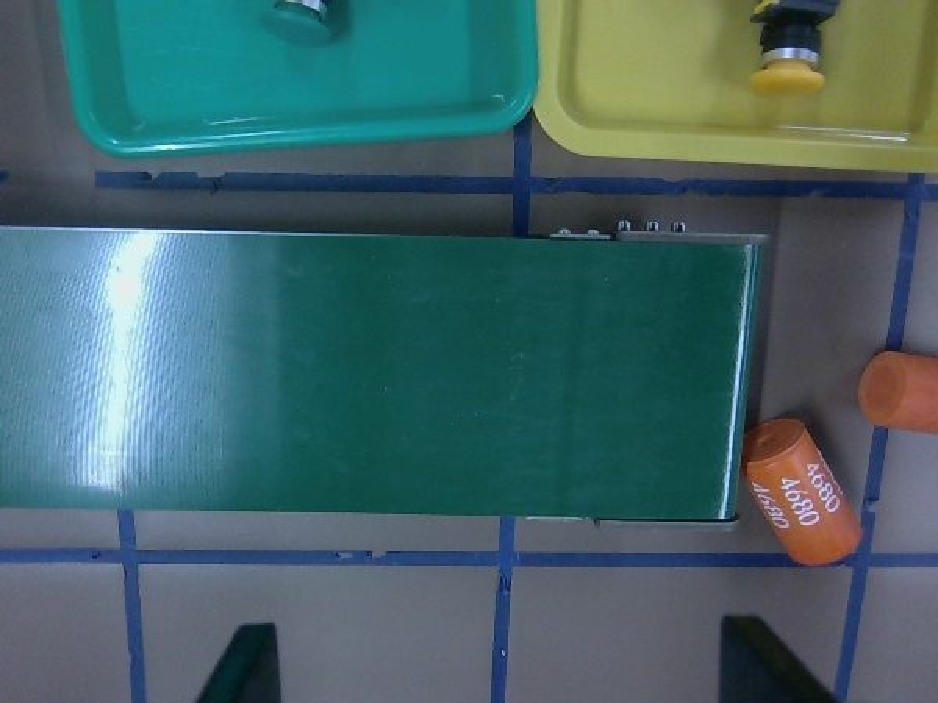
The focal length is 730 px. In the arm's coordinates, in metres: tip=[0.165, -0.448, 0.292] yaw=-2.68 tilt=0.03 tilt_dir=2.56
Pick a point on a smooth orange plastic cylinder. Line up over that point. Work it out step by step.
Smooth orange plastic cylinder: at (798, 492)
Spot straight below the gripper: (458, 426)
Offset right in the image ≈ 0.199 m
Offset up in the image ≈ -0.051 m
Image right, in the arm's axes = (cos(yaw), sin(yaw)) = (cos(-2.68), sin(-2.68)) = (-0.895, -0.445)
Image up, in the arm's axes = (-sin(yaw), cos(yaw)) = (0.445, -0.895)
Move = offset right × image right + offset up × image up = 0.199 × (-0.895, -0.445) + (-0.051) × (0.445, -0.895) = (-0.201, -0.043) m
New position = tip + move = (0.165, -0.448) + (-0.201, -0.043) = (-0.036, -0.491) m
Distance to move = √((-0.201)² + (-0.043)²) = 0.206 m
Lined up to begin with (within 0.02 m)? 0.206 ≥ 0.02, so no
